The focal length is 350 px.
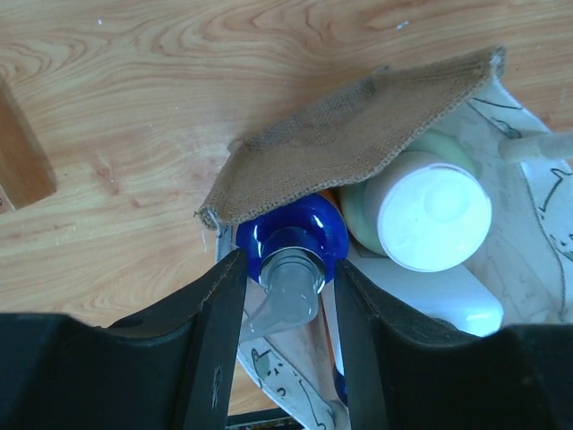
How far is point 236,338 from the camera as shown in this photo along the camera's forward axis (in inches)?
5.01

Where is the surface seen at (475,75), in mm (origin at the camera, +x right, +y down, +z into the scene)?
(70, -54, 132)

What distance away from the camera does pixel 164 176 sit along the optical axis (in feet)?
0.964

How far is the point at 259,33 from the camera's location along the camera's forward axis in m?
0.258

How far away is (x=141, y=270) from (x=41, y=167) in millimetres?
119

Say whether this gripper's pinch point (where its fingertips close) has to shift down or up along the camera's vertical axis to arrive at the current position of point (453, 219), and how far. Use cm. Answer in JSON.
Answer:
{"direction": "up", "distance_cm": 1.8}

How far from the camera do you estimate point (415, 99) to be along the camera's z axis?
0.533 ft

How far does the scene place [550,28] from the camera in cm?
26.3

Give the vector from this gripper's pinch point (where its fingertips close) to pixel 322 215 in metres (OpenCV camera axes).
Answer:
(0.015, -0.020, 0.010)

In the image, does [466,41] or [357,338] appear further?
[466,41]

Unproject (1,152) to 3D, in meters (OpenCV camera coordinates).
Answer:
(-0.212, -0.048, 0.251)

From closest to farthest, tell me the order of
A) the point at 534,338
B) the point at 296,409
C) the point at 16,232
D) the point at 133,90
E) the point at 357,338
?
1. the point at 534,338
2. the point at 357,338
3. the point at 296,409
4. the point at 133,90
5. the point at 16,232

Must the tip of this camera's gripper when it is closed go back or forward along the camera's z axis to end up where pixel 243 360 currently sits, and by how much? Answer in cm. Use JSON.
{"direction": "forward", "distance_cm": 2.7}

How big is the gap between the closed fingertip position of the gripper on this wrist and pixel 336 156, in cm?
5.2

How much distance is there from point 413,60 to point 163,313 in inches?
10.51

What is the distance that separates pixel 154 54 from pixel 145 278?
0.194m

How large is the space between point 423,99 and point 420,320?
0.363 feet

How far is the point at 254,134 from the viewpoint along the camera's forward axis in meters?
0.284

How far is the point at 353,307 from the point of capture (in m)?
0.100

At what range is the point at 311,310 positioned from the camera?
0.425 feet

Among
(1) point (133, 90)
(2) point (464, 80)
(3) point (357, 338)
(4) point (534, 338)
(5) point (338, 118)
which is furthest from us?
(1) point (133, 90)

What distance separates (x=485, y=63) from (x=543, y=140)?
4.0 centimetres

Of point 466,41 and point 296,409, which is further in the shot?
point 466,41

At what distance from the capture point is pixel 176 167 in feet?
0.956

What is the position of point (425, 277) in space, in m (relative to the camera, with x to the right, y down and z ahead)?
(0.063, 0.028, 0.165)

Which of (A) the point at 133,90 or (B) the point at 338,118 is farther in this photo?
(A) the point at 133,90

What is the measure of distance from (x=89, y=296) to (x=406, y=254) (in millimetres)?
310
